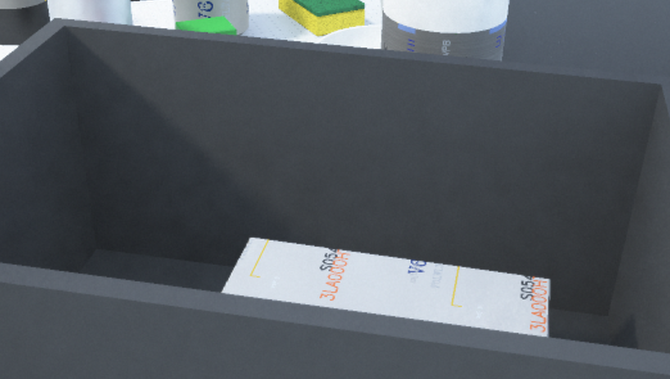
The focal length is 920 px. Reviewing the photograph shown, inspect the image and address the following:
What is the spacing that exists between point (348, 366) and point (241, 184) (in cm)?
28.5

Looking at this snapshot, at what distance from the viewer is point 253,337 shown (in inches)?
13.32

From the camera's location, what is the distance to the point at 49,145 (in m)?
0.57

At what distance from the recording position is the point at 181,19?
99.1cm

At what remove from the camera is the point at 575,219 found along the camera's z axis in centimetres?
57.1

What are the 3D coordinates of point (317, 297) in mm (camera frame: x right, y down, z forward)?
(-9, 54, 461)

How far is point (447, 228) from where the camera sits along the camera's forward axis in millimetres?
592

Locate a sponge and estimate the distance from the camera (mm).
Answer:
(321, 7), 1016 mm

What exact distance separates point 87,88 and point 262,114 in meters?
0.12

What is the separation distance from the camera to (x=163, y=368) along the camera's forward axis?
35.5 cm

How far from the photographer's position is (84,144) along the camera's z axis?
0.61 m

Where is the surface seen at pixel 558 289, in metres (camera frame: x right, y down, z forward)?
(0.147, 0.066, 0.600)

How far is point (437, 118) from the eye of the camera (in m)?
0.56
